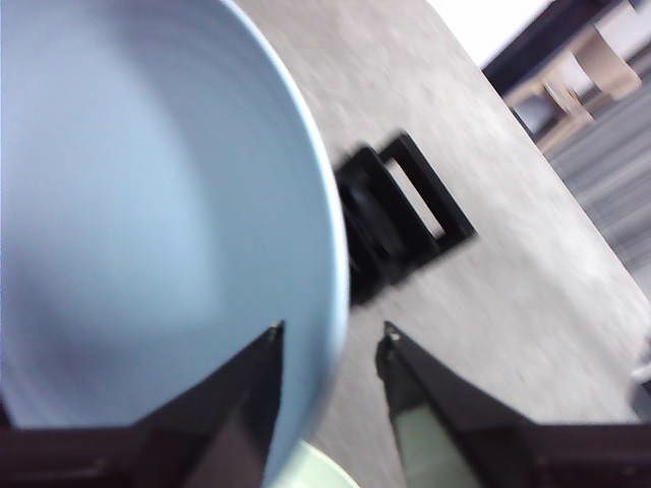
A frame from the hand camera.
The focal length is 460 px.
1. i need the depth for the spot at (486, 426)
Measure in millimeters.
75 millimeters
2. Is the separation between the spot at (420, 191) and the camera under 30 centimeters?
no
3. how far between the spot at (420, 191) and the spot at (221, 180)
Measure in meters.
0.264 meters
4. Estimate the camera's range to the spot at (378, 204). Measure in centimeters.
39.5 centimeters
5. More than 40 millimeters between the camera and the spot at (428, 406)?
yes
